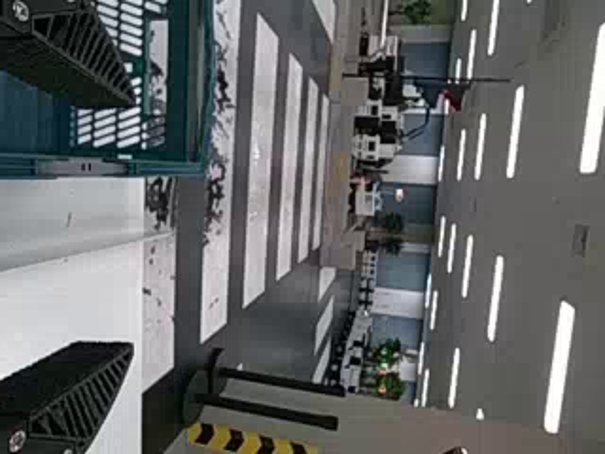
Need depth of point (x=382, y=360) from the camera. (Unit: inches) Close to 412.4 in.
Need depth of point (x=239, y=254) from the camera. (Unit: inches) Close to 119.7 in.
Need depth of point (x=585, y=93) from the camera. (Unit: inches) Close to 149.4 in.
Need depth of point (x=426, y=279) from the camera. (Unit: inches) Close to 548.8 in.
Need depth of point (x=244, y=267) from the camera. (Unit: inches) Close to 125.5 in.
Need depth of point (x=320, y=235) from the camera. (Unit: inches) Close to 254.8 in.
